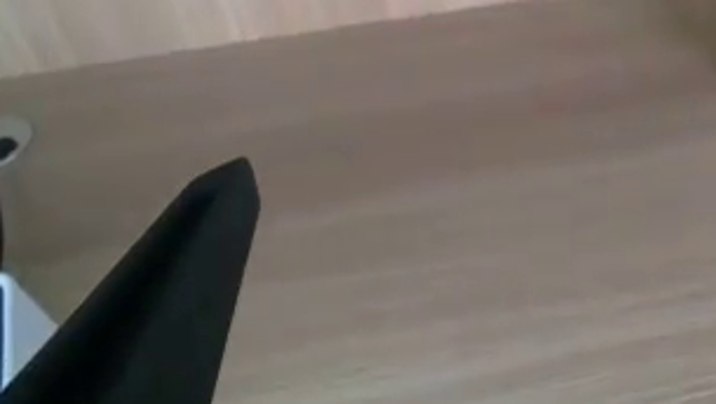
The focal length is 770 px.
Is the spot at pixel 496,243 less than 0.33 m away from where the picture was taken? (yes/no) No.
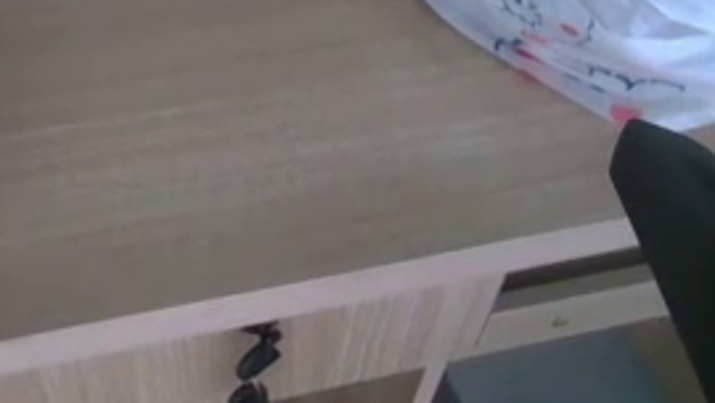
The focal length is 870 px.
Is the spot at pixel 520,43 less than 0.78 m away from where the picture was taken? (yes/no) Yes.
